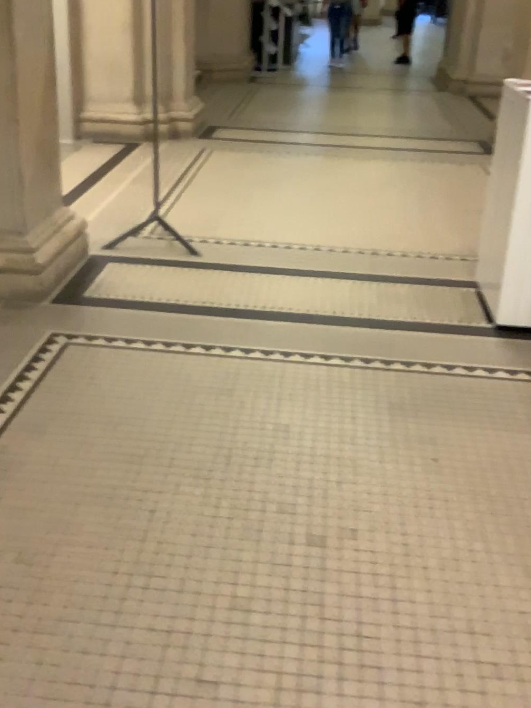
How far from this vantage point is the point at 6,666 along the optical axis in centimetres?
188

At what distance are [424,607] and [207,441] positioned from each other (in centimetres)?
93

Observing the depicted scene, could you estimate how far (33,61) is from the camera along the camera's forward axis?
357cm

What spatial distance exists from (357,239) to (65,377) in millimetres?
2118

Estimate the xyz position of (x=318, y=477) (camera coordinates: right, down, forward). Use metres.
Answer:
(0.16, 0.37, 2.60)

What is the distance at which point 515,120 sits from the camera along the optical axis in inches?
135

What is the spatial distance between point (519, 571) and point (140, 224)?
10.3ft

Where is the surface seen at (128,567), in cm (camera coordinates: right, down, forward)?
(-34, 53, 219)

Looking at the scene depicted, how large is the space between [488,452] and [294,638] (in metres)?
1.05

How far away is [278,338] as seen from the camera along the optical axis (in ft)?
11.5

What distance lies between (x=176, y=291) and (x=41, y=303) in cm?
61

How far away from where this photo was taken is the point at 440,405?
9.97 ft

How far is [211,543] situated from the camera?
90.0 inches

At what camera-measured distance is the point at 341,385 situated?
315cm

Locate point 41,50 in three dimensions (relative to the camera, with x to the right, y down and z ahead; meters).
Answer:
(-0.97, -1.32, 3.61)

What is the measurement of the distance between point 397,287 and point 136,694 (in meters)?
2.62

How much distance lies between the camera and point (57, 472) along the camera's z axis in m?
2.55

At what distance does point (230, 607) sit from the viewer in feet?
6.80
